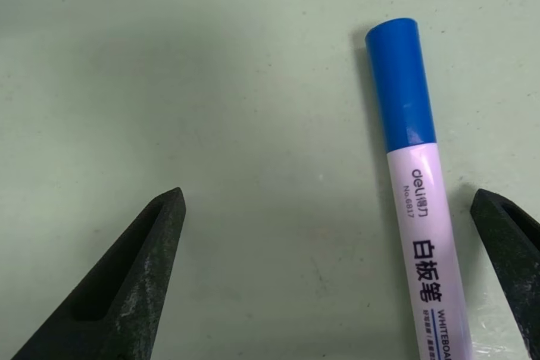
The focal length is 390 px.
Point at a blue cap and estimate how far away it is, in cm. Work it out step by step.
Position in the image: (393, 46)
Edges: (376, 88), (425, 78)
Size in pixels = sqrt((425 - 376)^2 + (88 - 78)^2) = 50 px
Real size: about 1.3 cm
Distance from the camera = focal length * real size / size in pixels = 390 * 1.3 / 50 = 10.1 cm
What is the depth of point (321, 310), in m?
0.118
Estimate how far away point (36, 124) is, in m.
0.122
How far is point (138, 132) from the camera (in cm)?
11.9
